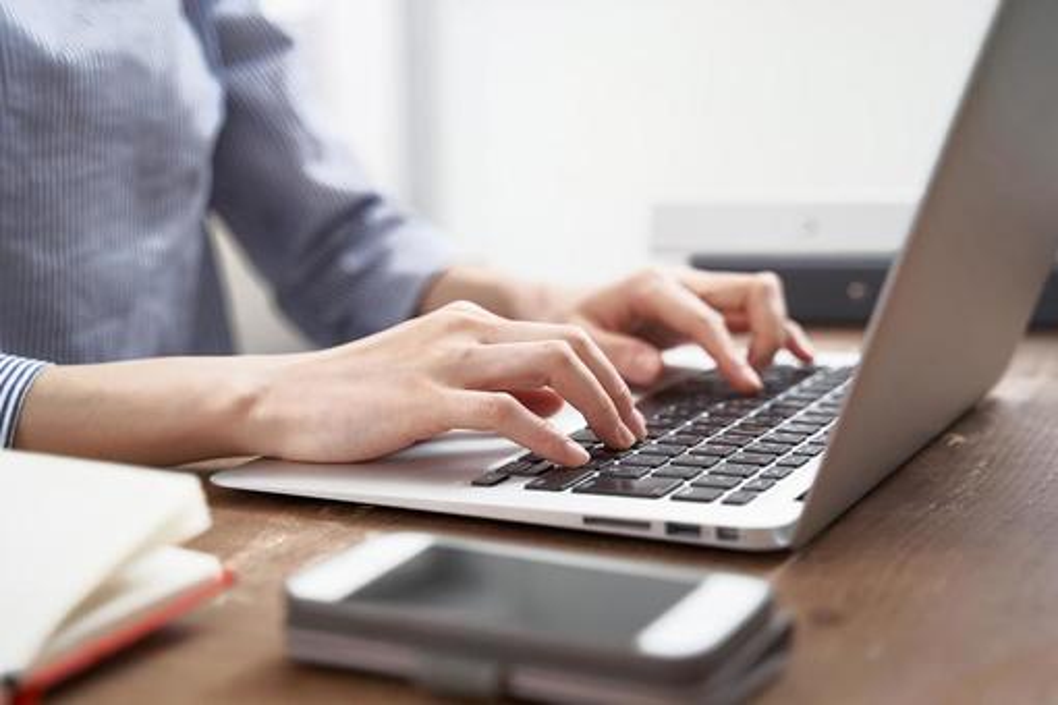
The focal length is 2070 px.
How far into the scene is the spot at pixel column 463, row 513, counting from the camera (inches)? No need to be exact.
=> The camera is 27 in from the spot at pixel column 463, row 513.
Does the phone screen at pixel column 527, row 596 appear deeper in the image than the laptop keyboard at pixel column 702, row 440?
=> No
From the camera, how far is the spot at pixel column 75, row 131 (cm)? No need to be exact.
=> Maybe 98 cm.
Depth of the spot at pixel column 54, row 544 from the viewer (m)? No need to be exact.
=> I'd say 0.57 m.
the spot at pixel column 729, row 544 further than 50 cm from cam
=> Yes
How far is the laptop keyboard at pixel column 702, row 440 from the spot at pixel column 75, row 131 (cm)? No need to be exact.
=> Just about 39 cm.
